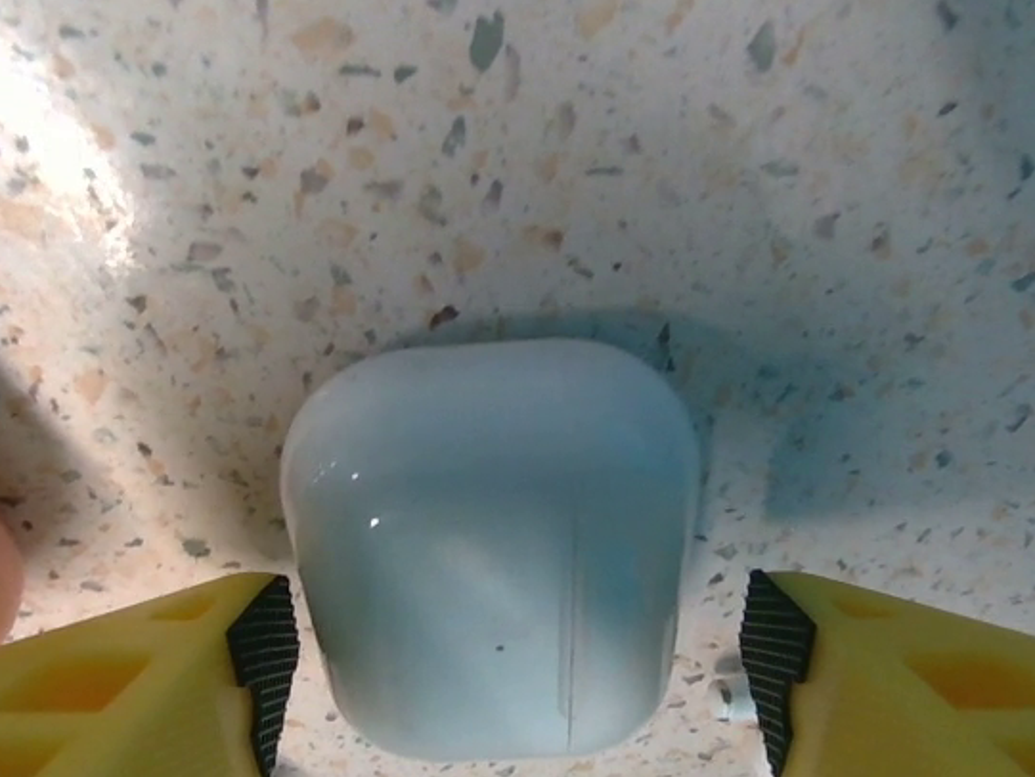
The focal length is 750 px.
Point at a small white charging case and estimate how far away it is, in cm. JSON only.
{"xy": [488, 498], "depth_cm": 7.1}
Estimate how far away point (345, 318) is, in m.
0.08
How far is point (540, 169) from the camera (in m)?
0.08
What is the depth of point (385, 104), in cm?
7.1
